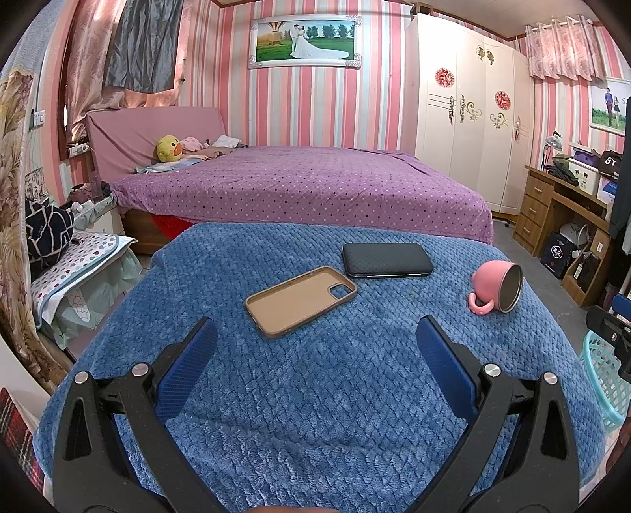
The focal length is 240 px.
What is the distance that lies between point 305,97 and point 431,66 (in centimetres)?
147.0

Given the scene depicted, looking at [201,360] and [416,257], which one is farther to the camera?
[416,257]

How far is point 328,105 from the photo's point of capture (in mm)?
2467

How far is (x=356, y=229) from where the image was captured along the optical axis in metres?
0.489

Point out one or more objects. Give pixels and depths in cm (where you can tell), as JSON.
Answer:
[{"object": "tan phone case", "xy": [302, 300], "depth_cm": 32.5}, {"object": "low stand", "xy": [75, 261]}, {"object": "purple bed", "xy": [308, 186], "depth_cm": 101.4}, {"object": "blue blanket", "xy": [316, 395], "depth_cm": 20.7}, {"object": "turquoise basket", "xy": [603, 379]}, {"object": "pink mug", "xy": [497, 287], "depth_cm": 27.6}]

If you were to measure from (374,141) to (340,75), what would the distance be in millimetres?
906

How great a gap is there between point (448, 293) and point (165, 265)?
46.8cm

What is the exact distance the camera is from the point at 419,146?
2055 mm

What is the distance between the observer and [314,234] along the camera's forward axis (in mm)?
470

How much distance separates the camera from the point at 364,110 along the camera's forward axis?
2453 millimetres

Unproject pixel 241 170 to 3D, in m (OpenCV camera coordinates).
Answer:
(-0.384, -0.421, 1.183)

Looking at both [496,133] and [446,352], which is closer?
[446,352]

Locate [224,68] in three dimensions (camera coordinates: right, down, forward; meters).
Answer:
(-1.136, -2.276, 2.252)

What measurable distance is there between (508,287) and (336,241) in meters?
0.322

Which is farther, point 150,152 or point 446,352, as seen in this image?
point 150,152

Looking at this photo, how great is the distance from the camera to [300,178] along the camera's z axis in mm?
1062

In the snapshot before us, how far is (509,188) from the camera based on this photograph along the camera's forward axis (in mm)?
2065

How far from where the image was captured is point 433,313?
1.007 feet
